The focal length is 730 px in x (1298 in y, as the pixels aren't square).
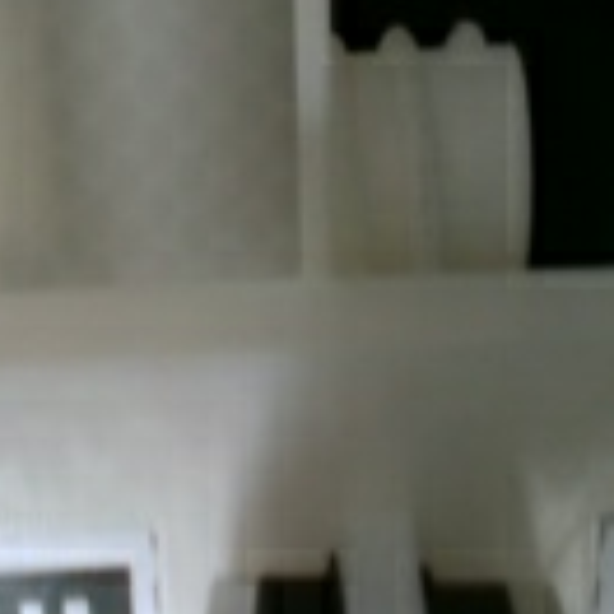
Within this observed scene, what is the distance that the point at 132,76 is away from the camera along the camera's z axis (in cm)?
12.9

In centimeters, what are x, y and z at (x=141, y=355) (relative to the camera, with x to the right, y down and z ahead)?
(-1.6, 0.3, 7.3)

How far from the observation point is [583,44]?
0.125m

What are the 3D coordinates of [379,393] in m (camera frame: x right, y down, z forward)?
(0.007, 0.005, 0.073)

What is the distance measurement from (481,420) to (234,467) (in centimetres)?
2.5

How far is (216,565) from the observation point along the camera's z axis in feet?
0.253

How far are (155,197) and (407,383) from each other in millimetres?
73

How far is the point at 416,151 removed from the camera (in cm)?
8.3

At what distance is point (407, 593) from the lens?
7.1 centimetres

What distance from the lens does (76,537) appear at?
7.6 centimetres

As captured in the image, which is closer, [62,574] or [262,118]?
[62,574]

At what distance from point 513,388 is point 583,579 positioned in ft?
0.049

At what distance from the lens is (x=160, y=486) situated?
0.075 metres

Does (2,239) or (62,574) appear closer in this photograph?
(62,574)

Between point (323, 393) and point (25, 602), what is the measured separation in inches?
1.31

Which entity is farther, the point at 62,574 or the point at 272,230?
the point at 272,230

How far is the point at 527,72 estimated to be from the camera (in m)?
0.126

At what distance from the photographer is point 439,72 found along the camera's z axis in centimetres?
8.3

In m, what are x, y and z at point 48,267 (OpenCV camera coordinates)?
(-0.047, -0.004, 0.136)
